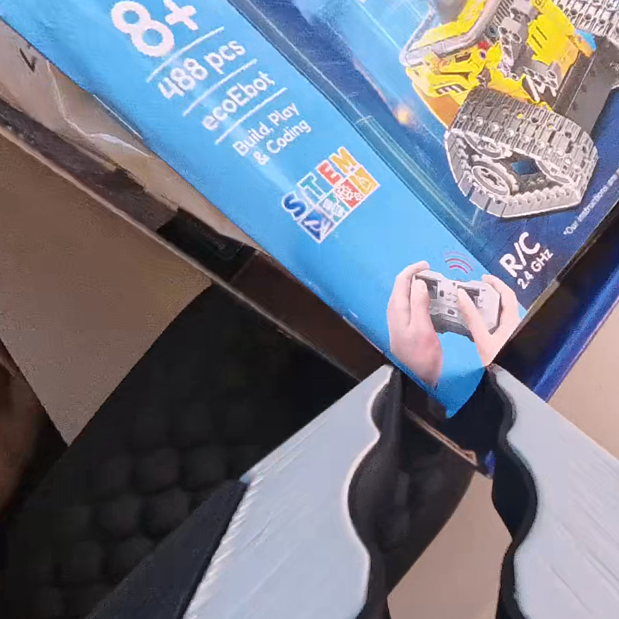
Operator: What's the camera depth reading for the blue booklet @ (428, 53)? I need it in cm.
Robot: ~15.3 centimetres
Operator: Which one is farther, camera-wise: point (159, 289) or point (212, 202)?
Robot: Point (159, 289)
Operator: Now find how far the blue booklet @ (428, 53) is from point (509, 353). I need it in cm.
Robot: ~8.3 centimetres
